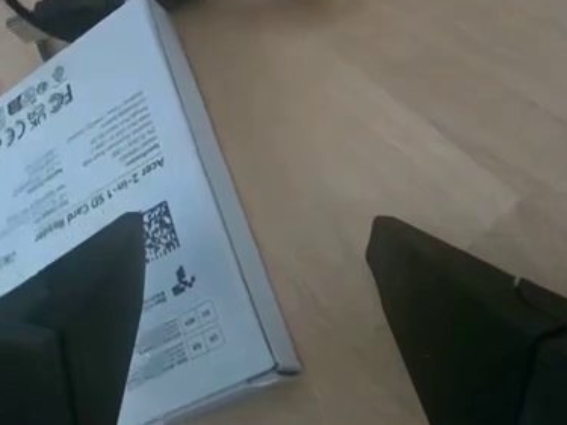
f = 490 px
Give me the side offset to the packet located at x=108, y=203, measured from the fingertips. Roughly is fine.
4 cm to the left
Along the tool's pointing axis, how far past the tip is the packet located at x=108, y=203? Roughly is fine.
2 cm
